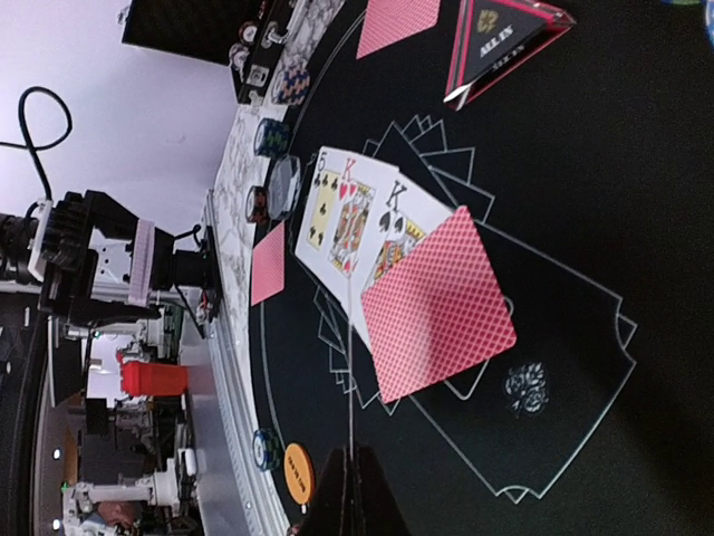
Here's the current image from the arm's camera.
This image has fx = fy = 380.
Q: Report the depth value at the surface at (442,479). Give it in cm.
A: 14.8 centimetres
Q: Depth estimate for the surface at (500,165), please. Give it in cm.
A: 14.2 centimetres
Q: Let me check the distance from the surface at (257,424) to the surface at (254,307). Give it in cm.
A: 12.2 centimetres
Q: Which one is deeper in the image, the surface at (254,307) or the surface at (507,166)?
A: the surface at (254,307)
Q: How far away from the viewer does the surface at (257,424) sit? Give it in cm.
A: 36.4 centimetres
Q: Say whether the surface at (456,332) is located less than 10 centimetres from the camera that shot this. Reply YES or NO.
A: NO
